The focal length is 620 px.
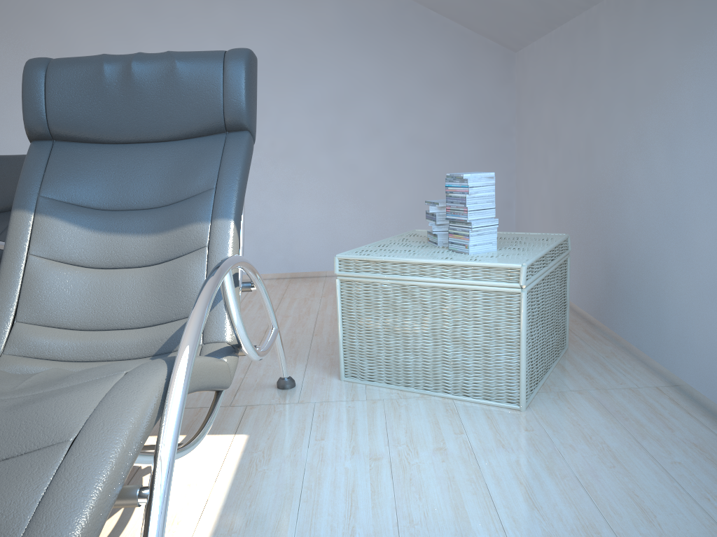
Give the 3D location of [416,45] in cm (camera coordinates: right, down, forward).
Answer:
(39, -153, 424)

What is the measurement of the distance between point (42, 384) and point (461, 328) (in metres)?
1.41

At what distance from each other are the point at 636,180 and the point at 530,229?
5.20 ft

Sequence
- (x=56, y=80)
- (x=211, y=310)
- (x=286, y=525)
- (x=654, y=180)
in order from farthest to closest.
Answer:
(x=654, y=180)
(x=56, y=80)
(x=211, y=310)
(x=286, y=525)

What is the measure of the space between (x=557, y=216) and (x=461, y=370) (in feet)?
5.39

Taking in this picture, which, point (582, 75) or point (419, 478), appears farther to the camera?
point (582, 75)

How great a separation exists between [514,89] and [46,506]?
4112 millimetres

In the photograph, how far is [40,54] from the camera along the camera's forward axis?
4.24 m

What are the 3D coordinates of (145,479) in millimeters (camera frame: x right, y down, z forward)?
(-611, 607, 1786)

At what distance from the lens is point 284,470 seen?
180 centimetres

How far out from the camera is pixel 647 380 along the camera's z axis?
234 centimetres

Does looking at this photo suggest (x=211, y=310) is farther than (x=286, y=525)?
Yes

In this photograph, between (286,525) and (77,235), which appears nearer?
(286,525)

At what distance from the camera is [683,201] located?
7.07 feet

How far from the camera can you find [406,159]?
4.38 m

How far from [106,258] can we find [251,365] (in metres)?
1.04

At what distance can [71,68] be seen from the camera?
1.99 m

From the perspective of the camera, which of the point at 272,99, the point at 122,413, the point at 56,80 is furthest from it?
the point at 272,99

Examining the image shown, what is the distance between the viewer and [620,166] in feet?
8.71

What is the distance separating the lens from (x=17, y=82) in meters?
4.27

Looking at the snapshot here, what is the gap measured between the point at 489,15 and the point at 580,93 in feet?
3.11

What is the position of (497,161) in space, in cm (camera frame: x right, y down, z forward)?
(98, -76, 439)

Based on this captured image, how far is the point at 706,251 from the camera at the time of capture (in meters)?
2.03
